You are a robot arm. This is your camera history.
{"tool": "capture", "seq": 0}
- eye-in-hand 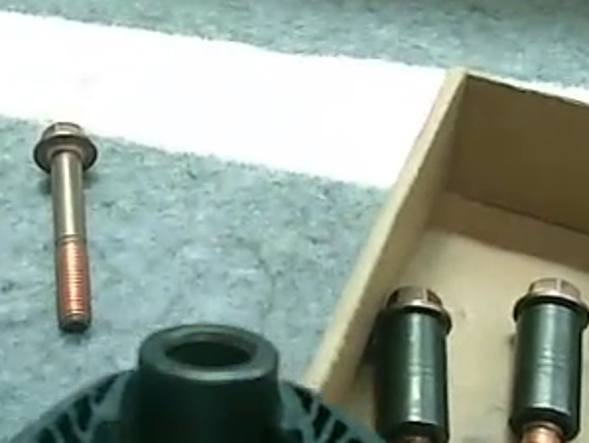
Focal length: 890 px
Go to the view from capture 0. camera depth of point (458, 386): 25 cm
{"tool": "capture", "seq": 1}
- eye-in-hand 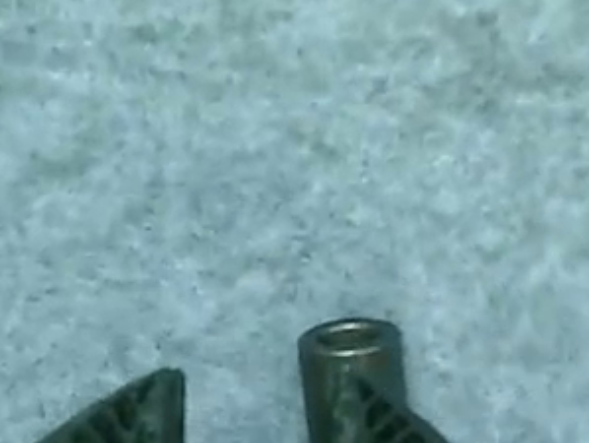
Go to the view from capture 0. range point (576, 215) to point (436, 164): 6 cm
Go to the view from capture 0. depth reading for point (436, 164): 26 cm
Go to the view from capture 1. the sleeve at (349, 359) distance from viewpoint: 15 cm
